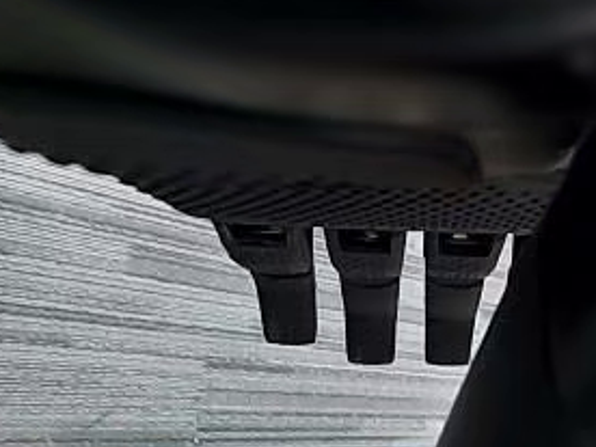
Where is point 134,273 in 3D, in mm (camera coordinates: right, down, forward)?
(-158, 53, 699)

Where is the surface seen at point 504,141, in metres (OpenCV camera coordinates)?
(0.019, -0.008, 0.061)

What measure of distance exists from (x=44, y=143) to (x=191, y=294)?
0.67 metres

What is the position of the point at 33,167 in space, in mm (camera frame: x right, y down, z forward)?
(-227, -43, 660)

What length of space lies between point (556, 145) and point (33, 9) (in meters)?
0.04

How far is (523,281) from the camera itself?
0.203ft

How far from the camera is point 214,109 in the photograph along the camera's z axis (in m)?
0.06

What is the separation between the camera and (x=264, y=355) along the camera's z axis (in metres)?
0.77

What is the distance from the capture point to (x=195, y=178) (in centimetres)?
8.5

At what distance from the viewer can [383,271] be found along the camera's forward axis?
161 mm

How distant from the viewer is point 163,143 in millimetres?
69

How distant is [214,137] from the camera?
66mm

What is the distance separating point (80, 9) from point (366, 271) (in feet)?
0.37

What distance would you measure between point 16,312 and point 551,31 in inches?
25.85

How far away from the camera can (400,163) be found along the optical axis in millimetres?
68

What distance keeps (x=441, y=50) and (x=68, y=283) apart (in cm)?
65.6

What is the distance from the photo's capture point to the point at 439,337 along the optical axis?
0.18 m
